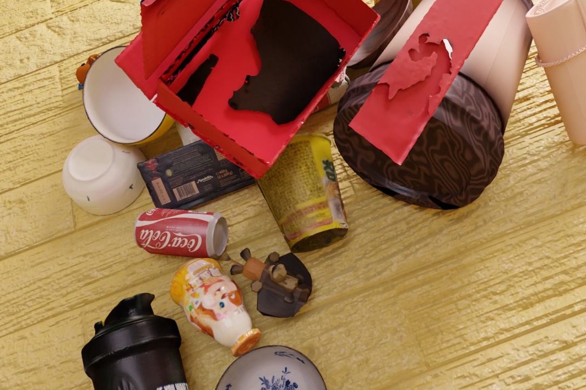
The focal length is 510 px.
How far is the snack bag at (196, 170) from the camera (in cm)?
61.0
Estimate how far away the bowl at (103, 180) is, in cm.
64.0
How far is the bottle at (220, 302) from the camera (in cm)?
53.0
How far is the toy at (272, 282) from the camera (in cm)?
53.3
